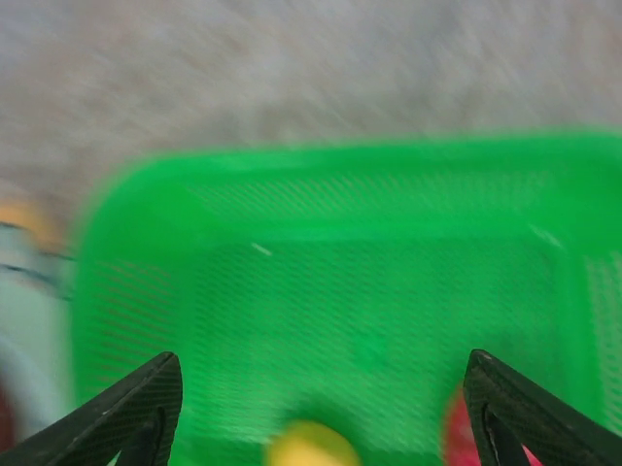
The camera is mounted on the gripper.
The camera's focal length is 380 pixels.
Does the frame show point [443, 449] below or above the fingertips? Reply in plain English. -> In the frame, point [443, 449] is below the fingertips.
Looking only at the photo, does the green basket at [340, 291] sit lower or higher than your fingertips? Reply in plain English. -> In the photo, the green basket at [340, 291] appears higher than the fingertips.
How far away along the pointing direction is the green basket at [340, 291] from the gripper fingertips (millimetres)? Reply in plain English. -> The forward offset of the green basket at [340, 291] from the gripper's fingertips along the gripper's axis is 187 mm.
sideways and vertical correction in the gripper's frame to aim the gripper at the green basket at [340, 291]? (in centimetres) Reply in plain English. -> The sideways and vertical offset from the gripper's axis to the green basket at [340, 291] is 1.7 cm right and 10.5 cm down.
